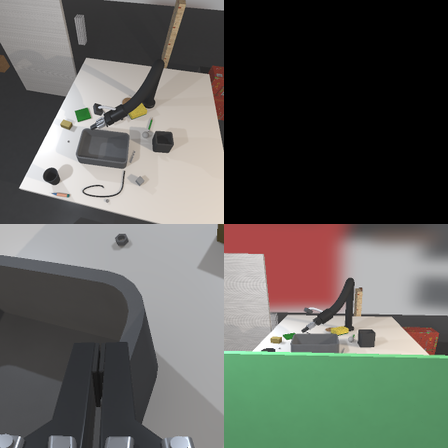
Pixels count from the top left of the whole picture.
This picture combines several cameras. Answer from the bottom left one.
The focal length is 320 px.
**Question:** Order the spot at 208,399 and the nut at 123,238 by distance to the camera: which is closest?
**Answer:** The spot at 208,399 is closer to the camera.

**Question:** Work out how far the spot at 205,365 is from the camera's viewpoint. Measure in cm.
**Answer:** Looks like 19.9 cm.

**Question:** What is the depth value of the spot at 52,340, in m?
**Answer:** 0.228 m, roughly.

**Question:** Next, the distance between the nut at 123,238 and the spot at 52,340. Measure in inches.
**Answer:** Estimated: 4.2 in.

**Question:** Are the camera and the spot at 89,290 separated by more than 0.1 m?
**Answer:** Yes

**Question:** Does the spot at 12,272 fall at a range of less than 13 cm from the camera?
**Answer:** No

